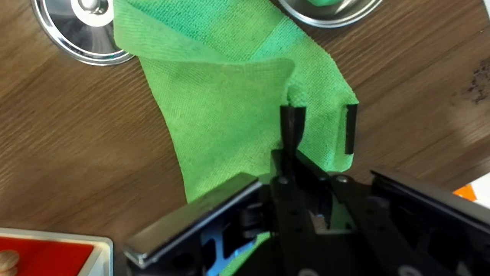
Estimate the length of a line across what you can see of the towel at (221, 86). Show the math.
Actual span ≈ 16.4 cm
Opposite edges: (156, 100), (335, 64)
Span in pixels = √((335 - 156)² + (100 - 64)²) = 183 px
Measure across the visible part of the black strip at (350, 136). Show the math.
Actual span ≈ 5.0 cm
Opposite edges: (350, 154), (352, 104)
Span in pixels = √((352 - 350)² + (154 - 104)²) = 50 px
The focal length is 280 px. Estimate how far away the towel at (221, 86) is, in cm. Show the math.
Distance = focal length · actual span / span in pixels = 280 · 16.4 / 183 = 25.1 cm
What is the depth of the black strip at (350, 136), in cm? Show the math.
Distance = focal length · actual span / span in pixels = 280 · 5.0 / 50 = 28.0 cm
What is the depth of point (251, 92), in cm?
25.4
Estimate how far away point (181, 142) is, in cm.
27.1
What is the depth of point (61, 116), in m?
0.265
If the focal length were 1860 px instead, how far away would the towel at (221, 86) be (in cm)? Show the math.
Distance = focal length · actual span / span in pixels = 1860 · 16.4 / 183 = 166.7 cm
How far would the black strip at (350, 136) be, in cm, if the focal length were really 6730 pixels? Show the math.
Distance = focal length · actual span / span in pixels = 6730 · 5.0 / 50 = 673.0 cm
